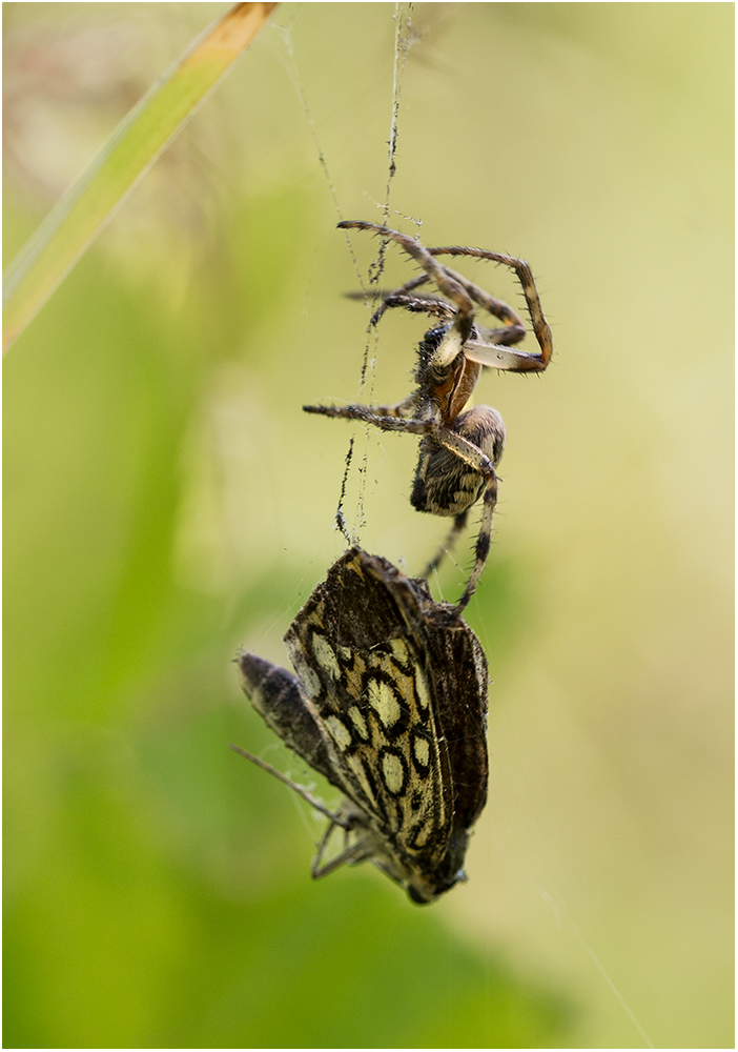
Looking at the butterfly, how wide is it?
-> 1.3 centimetres
From this photo, how wide is the spider at x=451, y=387?
-> 1.4 centimetres
Work out how far the spider at x=451, y=387 is from the camera's viewpoint.
A) 13.3 centimetres B) 5.6 centimetres C) 8.6 centimetres D) 20.5 centimetres
-> B
So how long's the spider at x=451, y=387?
A) 4.1 centimetres B) 2.1 centimetres C) 8.0 centimetres D) 15.5 centimetres
-> B
